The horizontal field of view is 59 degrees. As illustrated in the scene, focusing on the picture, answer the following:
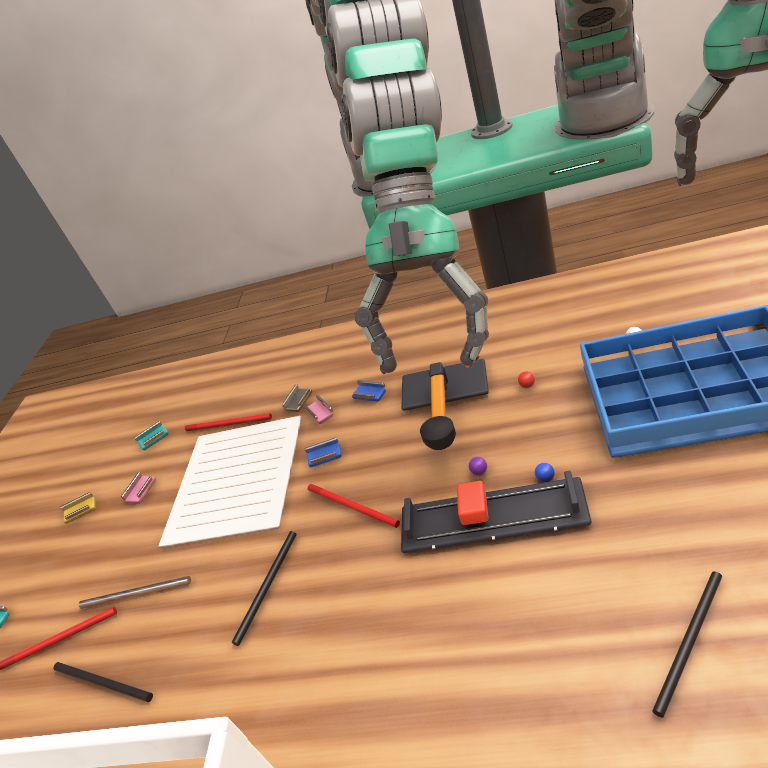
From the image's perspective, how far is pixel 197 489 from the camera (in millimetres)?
996

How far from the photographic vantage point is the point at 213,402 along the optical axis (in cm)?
117.0

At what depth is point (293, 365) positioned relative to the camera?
1.185 m

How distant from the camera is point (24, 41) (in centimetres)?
259.6

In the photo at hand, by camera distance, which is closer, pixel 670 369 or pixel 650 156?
pixel 670 369

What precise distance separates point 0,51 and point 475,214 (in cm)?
224.3

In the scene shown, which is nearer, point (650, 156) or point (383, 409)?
point (383, 409)

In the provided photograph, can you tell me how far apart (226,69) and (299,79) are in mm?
285

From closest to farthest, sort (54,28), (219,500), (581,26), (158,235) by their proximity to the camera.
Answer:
(219,500), (581,26), (54,28), (158,235)

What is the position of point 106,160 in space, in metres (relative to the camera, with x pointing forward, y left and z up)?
(2.882, 1.183, 0.953)

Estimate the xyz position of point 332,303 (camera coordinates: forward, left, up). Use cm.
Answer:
(286.0, 21.8, 34.1)

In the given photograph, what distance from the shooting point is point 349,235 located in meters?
3.057

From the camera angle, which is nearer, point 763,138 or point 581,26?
point 581,26

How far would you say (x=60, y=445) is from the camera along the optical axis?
1.209 metres

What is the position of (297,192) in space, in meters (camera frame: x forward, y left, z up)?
(2.938, 0.376, 0.832)

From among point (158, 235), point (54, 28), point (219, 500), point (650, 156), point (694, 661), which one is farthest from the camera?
point (158, 235)

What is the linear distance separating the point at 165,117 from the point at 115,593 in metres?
2.382

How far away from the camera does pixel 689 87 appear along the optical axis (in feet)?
8.543

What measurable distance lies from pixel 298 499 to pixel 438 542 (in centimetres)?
23.0

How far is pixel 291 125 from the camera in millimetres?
2757

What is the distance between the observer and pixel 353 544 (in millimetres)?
836

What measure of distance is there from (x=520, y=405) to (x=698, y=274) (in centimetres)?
37.3

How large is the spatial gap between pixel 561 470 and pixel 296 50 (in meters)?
2.294
